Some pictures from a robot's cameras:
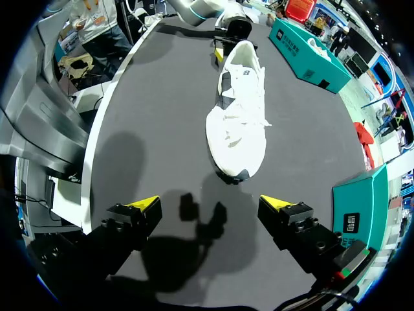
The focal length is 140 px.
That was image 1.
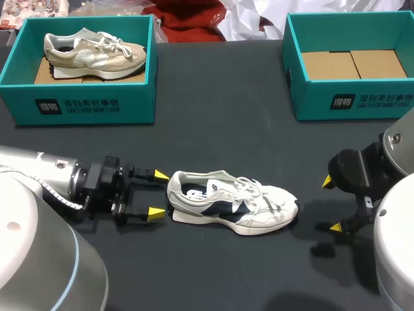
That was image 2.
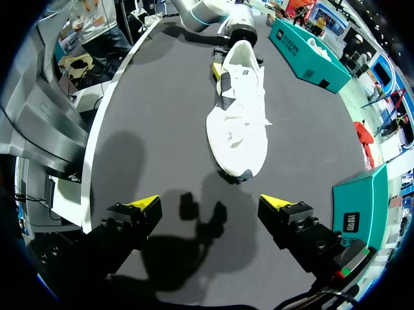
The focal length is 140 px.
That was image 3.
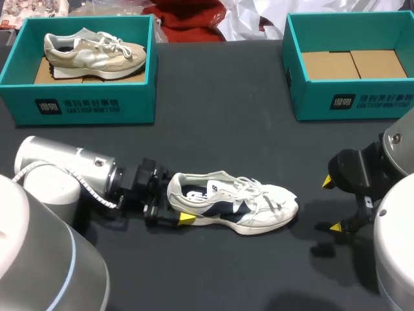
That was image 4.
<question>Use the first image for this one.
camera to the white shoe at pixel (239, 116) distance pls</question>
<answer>220 mm.</answer>
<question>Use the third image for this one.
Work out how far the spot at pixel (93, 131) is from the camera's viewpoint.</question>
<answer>268 mm.</answer>
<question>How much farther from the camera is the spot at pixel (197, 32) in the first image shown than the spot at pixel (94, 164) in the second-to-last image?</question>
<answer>214 mm.</answer>
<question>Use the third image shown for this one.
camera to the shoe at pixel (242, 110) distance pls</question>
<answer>226 mm.</answer>
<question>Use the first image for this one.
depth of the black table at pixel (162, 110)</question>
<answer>291 mm.</answer>
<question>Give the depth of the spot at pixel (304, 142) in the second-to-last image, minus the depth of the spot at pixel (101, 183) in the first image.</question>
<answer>68 mm.</answer>
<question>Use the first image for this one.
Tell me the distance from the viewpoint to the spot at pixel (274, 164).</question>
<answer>267 mm.</answer>
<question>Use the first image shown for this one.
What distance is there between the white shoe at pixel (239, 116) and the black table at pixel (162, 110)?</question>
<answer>175 mm.</answer>
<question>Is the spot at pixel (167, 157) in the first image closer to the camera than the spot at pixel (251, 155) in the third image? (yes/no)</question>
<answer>No.</answer>
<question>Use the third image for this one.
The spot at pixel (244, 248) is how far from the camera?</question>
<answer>206 mm.</answer>
